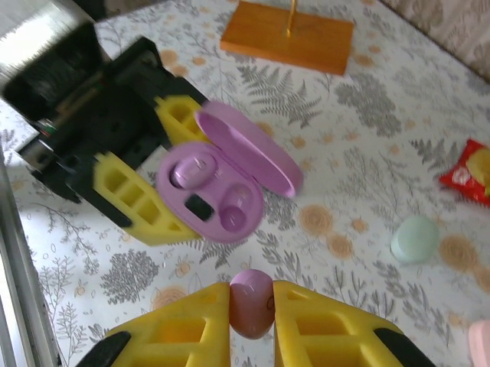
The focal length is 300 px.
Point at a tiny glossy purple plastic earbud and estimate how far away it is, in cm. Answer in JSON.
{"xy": [194, 170], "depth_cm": 14.6}
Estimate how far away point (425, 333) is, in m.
0.31
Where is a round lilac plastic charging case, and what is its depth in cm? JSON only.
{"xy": [222, 208], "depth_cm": 15.3}
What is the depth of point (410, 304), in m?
0.33
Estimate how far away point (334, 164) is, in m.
0.41
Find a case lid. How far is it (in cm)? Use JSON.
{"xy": [253, 158], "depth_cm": 15.7}
